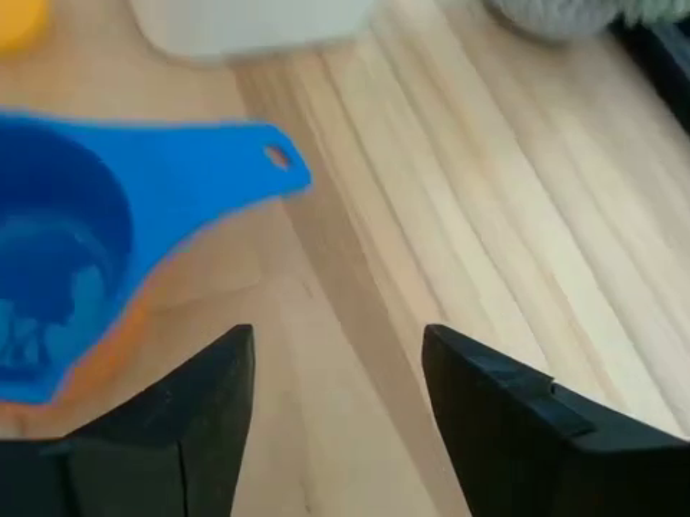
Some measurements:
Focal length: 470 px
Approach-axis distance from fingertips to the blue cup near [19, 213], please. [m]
0.065
